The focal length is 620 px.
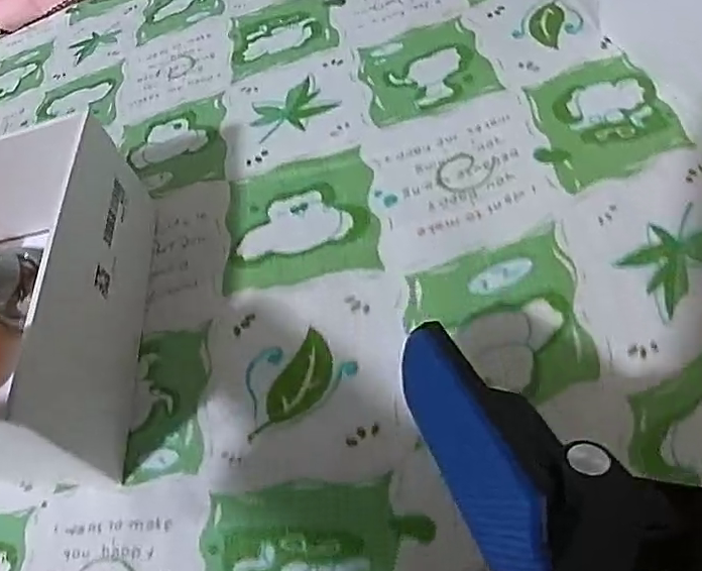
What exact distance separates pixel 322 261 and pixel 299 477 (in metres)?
0.059

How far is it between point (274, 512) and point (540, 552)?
0.072 metres

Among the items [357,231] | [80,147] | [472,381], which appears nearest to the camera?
[472,381]

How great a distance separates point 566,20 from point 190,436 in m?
0.177

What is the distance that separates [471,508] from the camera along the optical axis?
9.2cm

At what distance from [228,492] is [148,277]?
73 millimetres

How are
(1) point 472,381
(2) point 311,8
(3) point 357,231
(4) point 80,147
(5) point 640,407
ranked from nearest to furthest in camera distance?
(1) point 472,381 → (5) point 640,407 → (4) point 80,147 → (3) point 357,231 → (2) point 311,8

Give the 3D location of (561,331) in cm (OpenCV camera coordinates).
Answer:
(5.0, 1.2, 14.0)

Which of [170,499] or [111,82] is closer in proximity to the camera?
[170,499]

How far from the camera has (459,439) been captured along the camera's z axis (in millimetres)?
99

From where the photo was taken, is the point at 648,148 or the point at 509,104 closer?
the point at 648,148

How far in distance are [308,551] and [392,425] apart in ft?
0.109

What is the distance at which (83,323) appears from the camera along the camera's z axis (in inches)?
5.45

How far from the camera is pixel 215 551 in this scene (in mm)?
129

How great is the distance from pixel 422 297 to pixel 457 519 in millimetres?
56

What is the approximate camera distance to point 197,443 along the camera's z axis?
0.144 metres

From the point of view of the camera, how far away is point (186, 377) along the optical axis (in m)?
0.156

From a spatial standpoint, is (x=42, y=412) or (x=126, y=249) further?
(x=126, y=249)

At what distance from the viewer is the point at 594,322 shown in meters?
0.139

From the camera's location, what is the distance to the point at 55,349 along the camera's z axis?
0.410ft

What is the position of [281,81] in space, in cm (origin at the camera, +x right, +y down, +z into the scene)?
(-2.3, -7.3, 21.2)

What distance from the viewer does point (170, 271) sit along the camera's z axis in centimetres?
17.7

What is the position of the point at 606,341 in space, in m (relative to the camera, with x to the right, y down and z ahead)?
(0.060, 0.015, 0.136)
